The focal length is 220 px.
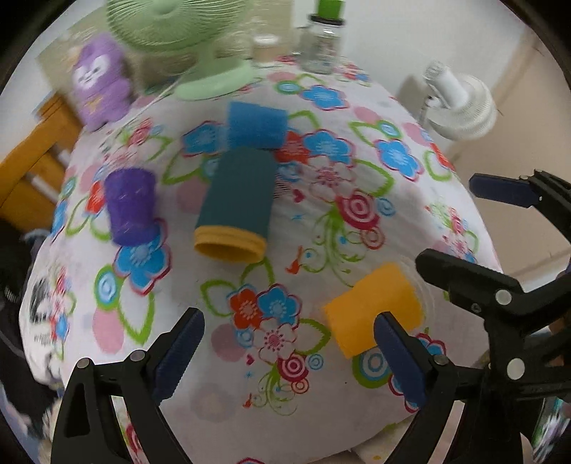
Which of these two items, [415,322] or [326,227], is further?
[326,227]

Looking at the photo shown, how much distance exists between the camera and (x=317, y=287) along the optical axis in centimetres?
21.5

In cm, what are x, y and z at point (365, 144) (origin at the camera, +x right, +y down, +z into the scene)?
(11.7, -15.5, 28.6)

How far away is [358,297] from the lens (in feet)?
0.551

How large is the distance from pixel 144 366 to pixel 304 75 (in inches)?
20.03

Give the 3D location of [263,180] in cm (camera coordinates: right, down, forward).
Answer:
(-2.3, -6.4, 20.0)

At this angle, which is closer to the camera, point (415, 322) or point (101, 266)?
point (415, 322)

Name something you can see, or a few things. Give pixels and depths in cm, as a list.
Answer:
- yellow cup (371, 307): 15.7 cm
- purple cup (130, 207): 17.7 cm
- blue cup (257, 123): 21.8 cm

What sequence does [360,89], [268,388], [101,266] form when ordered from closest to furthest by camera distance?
[268,388], [101,266], [360,89]

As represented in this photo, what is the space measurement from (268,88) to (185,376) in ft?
1.489

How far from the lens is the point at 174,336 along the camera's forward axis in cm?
8.2

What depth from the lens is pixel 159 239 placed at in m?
0.222

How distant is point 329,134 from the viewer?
28.7cm

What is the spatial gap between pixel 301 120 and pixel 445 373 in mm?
343

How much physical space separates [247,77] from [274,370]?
47.6 centimetres

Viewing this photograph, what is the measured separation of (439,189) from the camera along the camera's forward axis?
0.271m

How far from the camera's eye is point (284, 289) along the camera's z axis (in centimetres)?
21.2

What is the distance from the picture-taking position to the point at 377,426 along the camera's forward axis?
0.165 m
